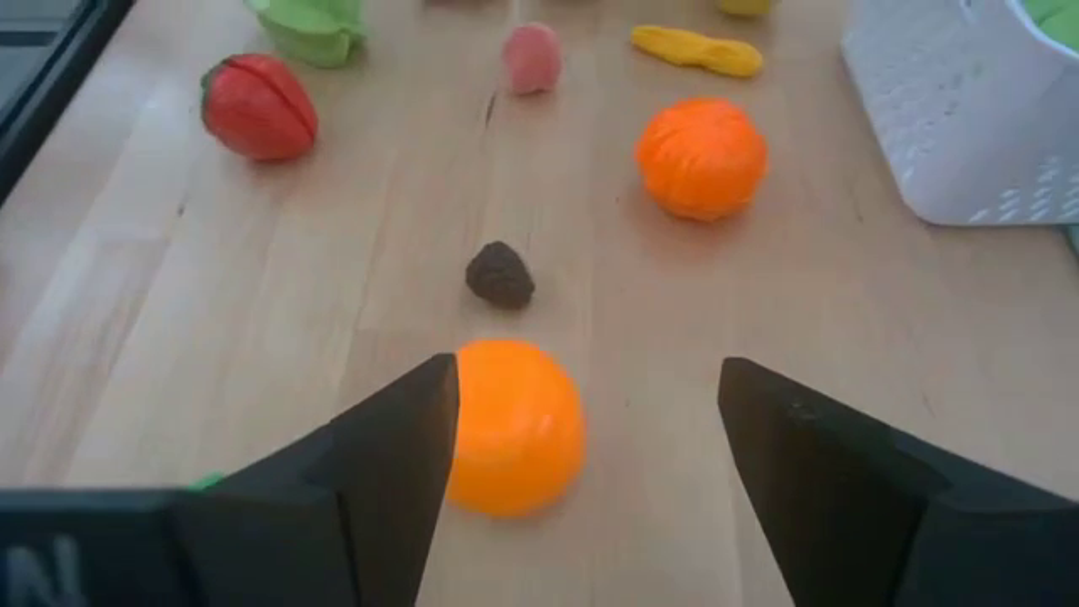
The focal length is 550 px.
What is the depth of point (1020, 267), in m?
0.218
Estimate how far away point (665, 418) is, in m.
0.195
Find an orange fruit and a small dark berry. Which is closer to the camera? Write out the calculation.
Orange fruit: at (513, 427), depth ≈ 14.9 cm
Small dark berry: at (499, 275), depth ≈ 20.8 cm
Comparison: 14.9 < 20.8
Answer: orange fruit
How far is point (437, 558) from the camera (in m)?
0.176
